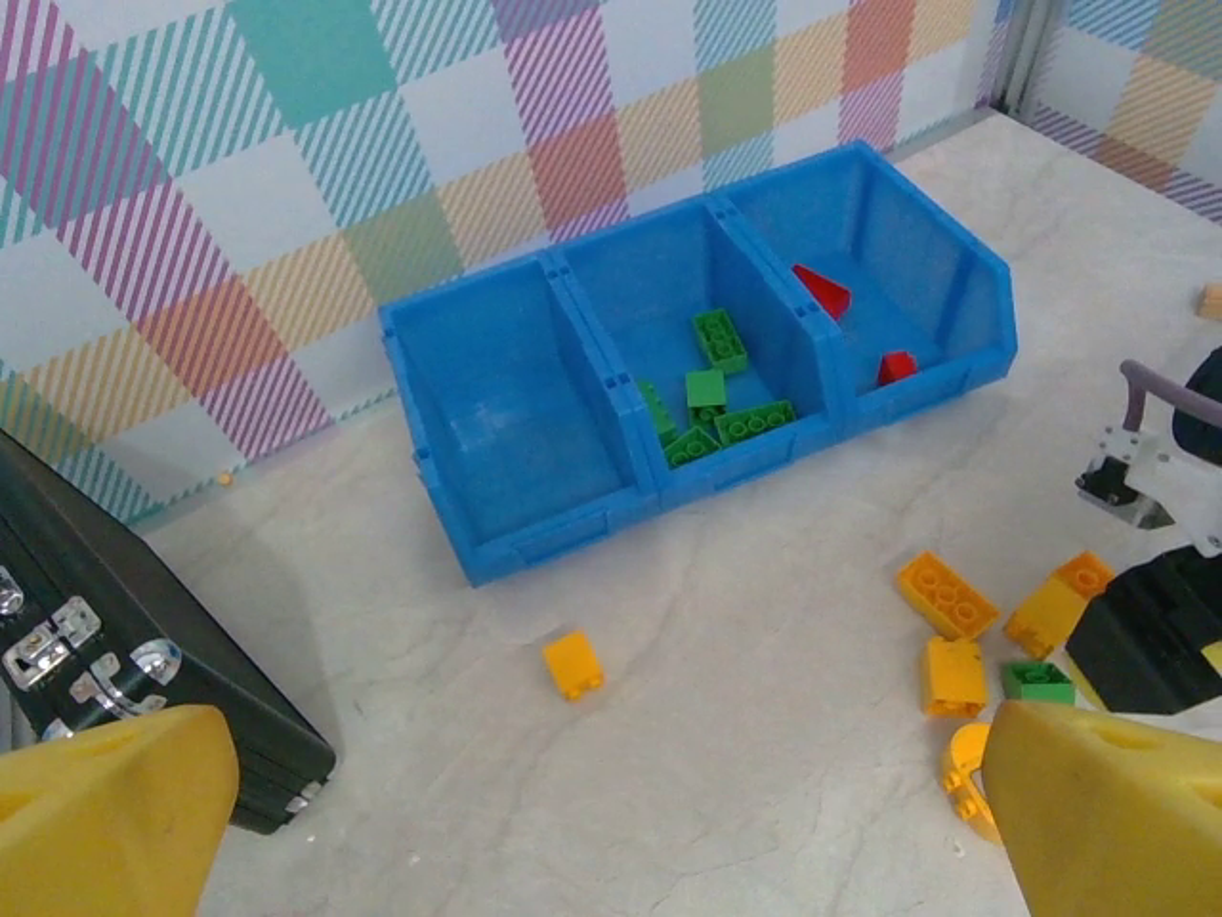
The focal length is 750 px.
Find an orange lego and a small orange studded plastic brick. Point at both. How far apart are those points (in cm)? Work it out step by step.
Orange lego: at (936, 591), depth ≈ 51.1 cm
Small orange studded plastic brick: at (569, 658), depth ≈ 51.6 cm
Difference in the image plane ≈ 25.5 cm
Depth difference = 51.6 − 51.1 = 0.5 cm
Distance = √(difference in the image plane² + depth difference²) = √(25.5² + 0.5²) = 25.5 cm
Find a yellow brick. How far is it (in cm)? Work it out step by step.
Position in the image: (951, 667)
Opposite edges: (953, 640), (953, 715)
Apparent span = 715 − 640 = 75 px
Actual span ≈ 4.6 cm
Depth = focal length × actual span / apparent span = 750 × 4.6 / 75 = 46.0 cm
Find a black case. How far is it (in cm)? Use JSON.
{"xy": [107, 640], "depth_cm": 35.0}
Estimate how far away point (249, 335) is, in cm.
63.4
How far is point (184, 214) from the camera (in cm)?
54.7
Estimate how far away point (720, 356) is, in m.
0.670
